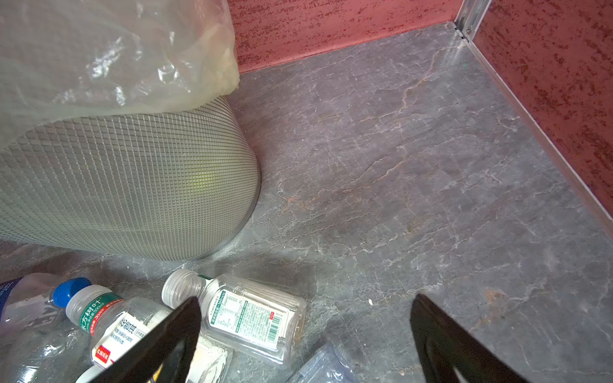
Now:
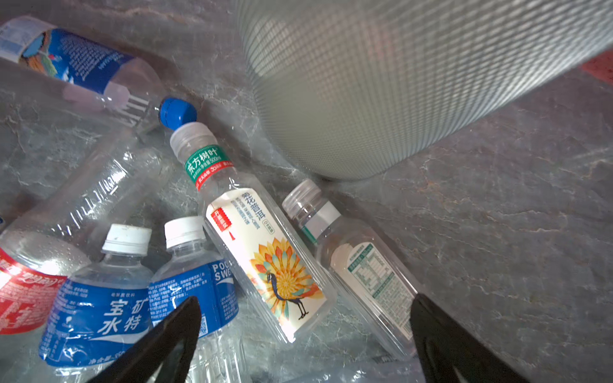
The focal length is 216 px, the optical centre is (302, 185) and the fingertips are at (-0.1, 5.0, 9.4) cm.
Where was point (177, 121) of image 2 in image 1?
[67, 298]
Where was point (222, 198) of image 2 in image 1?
[104, 336]
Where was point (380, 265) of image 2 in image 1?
[234, 302]
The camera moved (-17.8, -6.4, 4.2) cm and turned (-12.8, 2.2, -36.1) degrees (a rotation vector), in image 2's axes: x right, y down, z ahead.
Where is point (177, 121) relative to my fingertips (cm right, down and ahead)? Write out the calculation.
Same point in image 1: (67, 298)
Lens distortion: small
Corrected for the turn = (67, 298) rotated by (12.8, -2.2, 36.1) degrees = (44, 87)
Shift in x = 44 - 177 = -133 px
Pixels from centre = 44 - 302 = -258 px
Depth = (focal length * move right - pixels from centre * move ahead) / shift = (216 * (-17.8) - (-258) * 4.2) / (-133) = (-3844.8 - (-1083.6)) / (-133) = -2761.2 / (-133) = 20.8 cm
Right of the camera: about -12.1 cm
Down from the camera: about -5.9 cm
Offset = (right, down, depth) - fingertips = (-12.1, -5.9, 20.8) - (-0.1, 5.0, 9.4) = (-12.0, -10.9, 11.4) cm
Would closing now pinch that exact spot? no
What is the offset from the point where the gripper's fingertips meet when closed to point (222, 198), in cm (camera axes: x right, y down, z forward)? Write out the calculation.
Same point in image 1: (104, 336)
Lens distortion: small
Corrected for the turn = (104, 336) rotated by (12.8, -2.2, 36.1) degrees = (64, 142)
Shift in x = 64 - 222 = -158 px
Pixels from centre = 64 - 302 = -238 px
Depth = (focal length * move right - pixels from centre * move ahead) / shift = (216 * (-17.8) - (-238) * 4.2) / (-158) = (-3844.8 - (-999.6)) / (-158) = -2845.2 / (-158) = 18.0 cm
Right of the camera: about -6.7 cm
Down from the camera: about 0.9 cm
Offset = (right, down, depth) - fingertips = (-6.7, 0.9, 18.0) - (-0.1, 5.0, 9.4) = (-6.6, -4.1, 8.6) cm
Would closing now pinch that exact spot? no
